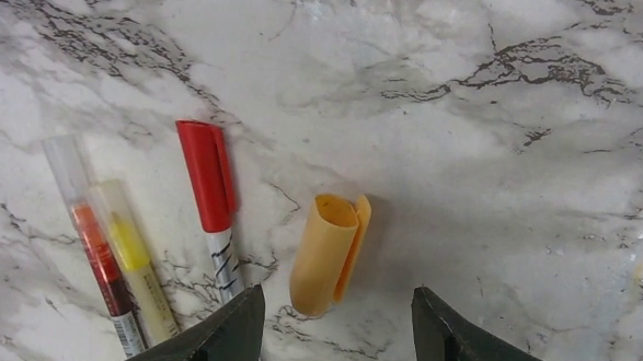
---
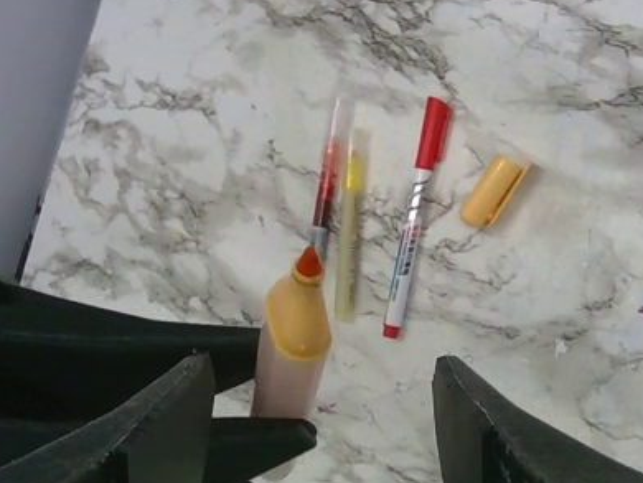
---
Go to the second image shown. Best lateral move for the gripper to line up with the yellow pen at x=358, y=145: right.
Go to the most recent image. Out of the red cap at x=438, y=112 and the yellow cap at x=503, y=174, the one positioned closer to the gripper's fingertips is the yellow cap.
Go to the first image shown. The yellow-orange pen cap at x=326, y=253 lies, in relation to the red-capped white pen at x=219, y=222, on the right side of it in the image.
